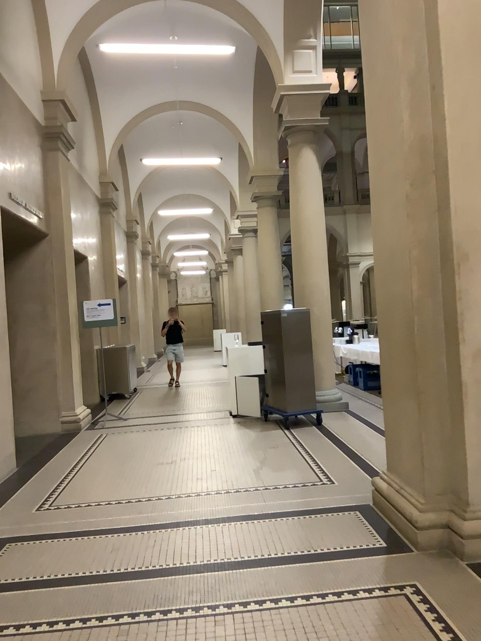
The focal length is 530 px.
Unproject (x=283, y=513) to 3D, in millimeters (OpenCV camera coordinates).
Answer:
(292, 1369, 3760)

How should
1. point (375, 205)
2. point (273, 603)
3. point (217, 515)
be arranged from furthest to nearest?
point (217, 515), point (375, 205), point (273, 603)

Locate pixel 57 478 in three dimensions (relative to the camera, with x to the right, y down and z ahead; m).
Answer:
(-1.67, 1.45, 4.85)

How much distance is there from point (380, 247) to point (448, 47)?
3.92ft

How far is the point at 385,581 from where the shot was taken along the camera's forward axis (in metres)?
2.75

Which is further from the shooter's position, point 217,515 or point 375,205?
point 217,515

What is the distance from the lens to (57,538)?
3574 mm

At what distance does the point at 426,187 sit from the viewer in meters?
3.15

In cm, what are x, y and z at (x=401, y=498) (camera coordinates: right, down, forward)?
(100, 113, 336)

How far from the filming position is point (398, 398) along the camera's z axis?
3441mm

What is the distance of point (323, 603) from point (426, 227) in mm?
2129

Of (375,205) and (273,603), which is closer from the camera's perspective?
(273,603)

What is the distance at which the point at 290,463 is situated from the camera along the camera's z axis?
4.91 m

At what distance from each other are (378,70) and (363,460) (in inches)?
128

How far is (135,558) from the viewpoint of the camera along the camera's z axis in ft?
10.5

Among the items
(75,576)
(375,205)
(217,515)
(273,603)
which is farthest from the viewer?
(217,515)

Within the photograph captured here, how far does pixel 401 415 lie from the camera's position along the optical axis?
3.44 meters

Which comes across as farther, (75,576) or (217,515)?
(217,515)

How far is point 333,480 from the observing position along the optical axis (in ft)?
14.4

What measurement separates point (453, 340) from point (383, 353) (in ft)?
1.69

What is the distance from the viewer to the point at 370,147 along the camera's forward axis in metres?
3.67

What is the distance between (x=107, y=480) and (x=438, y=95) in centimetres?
392

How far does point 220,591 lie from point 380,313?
6.26 ft
